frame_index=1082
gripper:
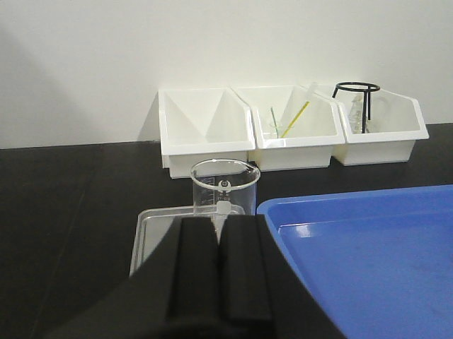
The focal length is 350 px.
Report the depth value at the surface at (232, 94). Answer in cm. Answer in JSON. {"value_cm": 70.3}
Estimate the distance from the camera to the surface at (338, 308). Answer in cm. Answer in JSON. {"value_cm": 33.3}
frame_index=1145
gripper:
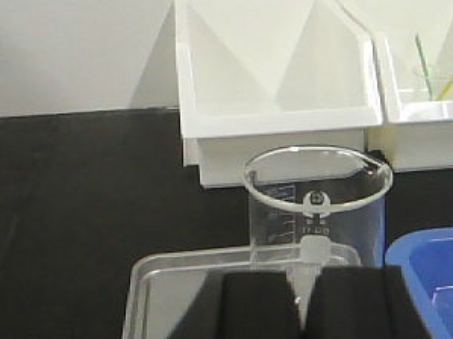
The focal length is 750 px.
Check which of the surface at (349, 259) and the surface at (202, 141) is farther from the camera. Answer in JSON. {"value": "surface at (202, 141)"}
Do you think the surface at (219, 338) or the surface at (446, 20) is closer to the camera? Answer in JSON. {"value": "surface at (219, 338)"}
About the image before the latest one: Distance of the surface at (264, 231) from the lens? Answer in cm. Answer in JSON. {"value_cm": 11.3}
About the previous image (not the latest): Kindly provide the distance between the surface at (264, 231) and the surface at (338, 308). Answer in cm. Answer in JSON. {"value_cm": 27.0}
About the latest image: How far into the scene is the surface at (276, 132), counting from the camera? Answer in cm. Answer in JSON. {"value_cm": 55.5}
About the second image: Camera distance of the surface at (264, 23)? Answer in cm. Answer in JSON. {"value_cm": 74.9}
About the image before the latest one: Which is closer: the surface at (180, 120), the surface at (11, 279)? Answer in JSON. {"value": "surface at (11, 279)"}
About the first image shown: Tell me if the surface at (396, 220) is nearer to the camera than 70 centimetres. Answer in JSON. {"value": true}
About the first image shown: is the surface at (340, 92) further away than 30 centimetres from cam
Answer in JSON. {"value": true}
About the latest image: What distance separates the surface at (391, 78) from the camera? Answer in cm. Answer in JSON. {"value_cm": 57.0}
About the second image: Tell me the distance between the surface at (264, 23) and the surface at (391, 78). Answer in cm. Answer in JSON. {"value_cm": 21.4}
